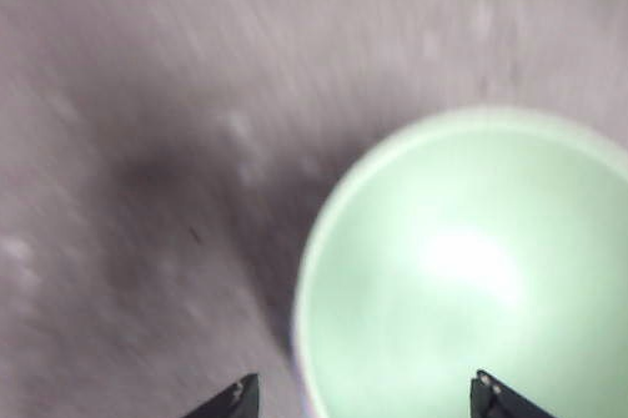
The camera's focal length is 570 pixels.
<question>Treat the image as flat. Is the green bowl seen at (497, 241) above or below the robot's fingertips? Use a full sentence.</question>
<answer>The green bowl seen at (497, 241) appears above the robot's fingertips in the image.</answer>
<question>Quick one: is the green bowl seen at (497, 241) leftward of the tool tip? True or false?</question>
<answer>False</answer>
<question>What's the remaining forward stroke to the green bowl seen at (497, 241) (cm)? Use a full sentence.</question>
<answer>Along the gripper's pointing direction, the green bowl seen at (497, 241) lies ahead of the fingertips by 16.2cm.</answer>
